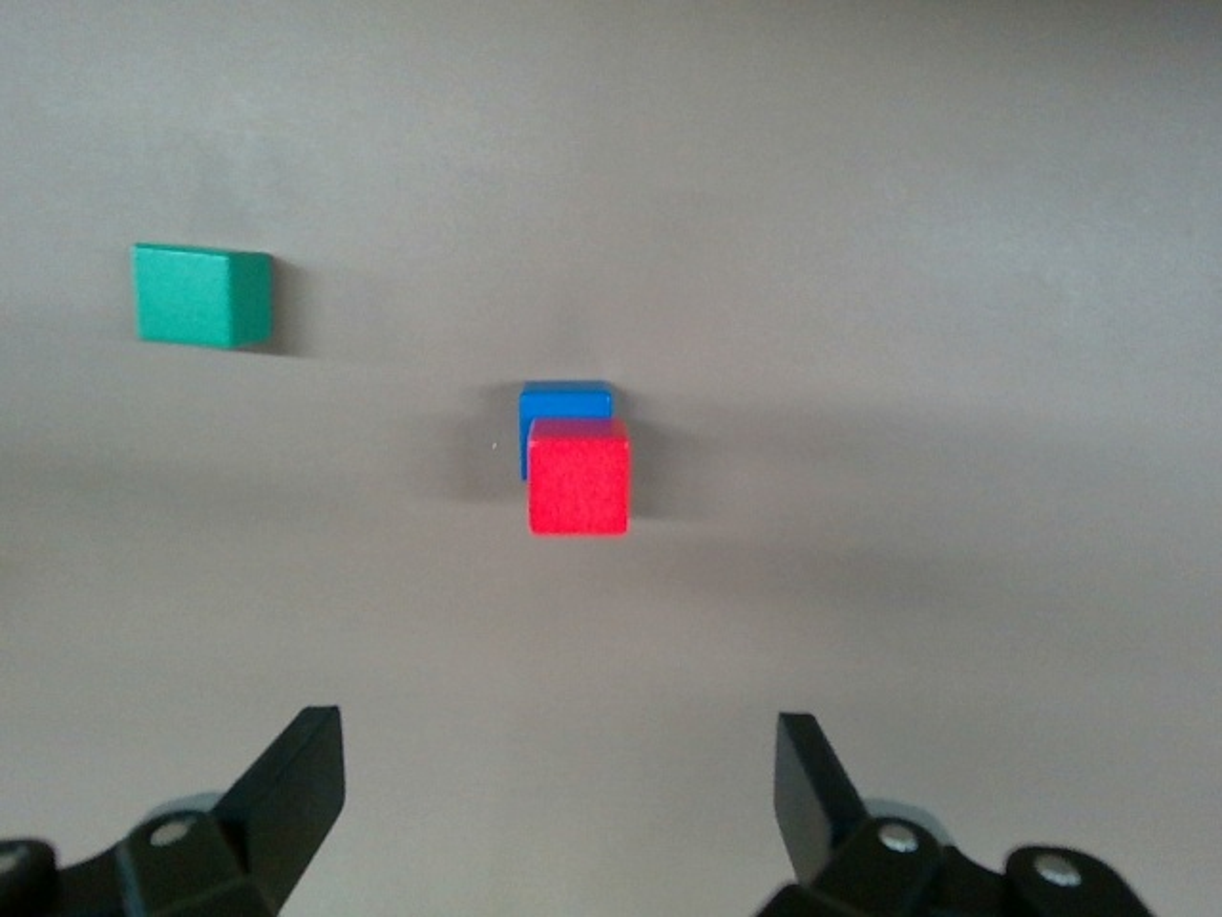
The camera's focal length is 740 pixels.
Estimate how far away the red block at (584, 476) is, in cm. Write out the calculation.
True size ≈ 4.7 cm
Edge pixels: (527, 476), (629, 476)
Apparent size = 629 − 527 = 102 px
Depth = focal length × true size / apparent size = 740 × 4.7 / 102 = 34.1 cm
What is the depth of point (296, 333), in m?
0.429
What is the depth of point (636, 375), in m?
0.443
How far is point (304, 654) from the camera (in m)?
0.481
